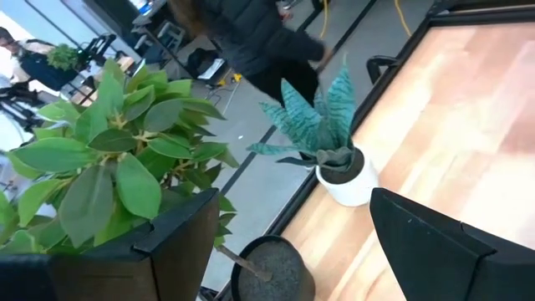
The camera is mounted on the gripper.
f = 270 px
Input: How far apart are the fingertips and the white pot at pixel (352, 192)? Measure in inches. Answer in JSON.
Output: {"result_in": 14.5}
